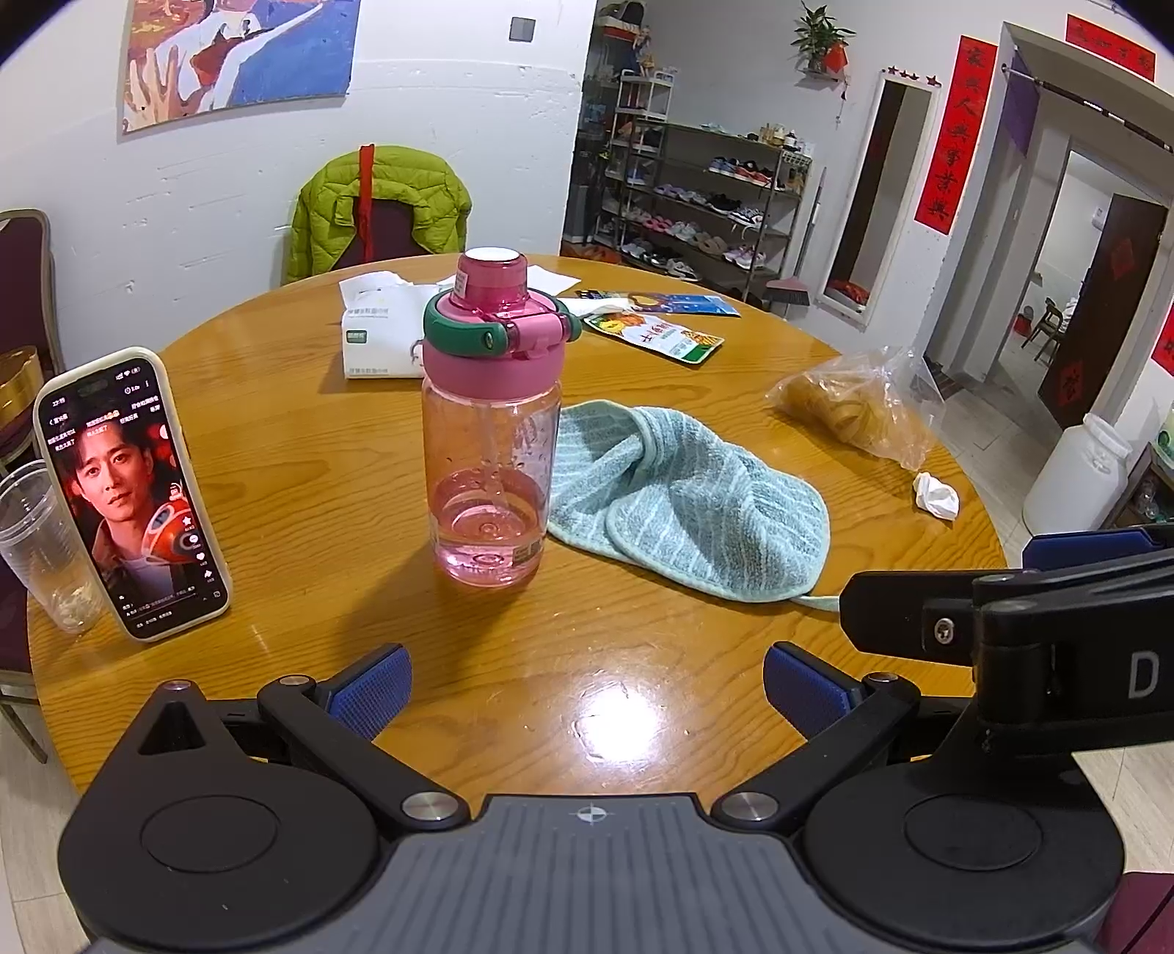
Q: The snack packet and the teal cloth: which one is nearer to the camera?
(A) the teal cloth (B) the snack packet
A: (A)
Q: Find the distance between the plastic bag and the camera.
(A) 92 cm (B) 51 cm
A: (B)
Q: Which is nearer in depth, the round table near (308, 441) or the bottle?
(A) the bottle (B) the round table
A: (A)
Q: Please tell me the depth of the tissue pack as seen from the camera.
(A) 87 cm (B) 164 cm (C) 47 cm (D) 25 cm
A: (C)
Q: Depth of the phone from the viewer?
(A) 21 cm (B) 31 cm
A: (A)
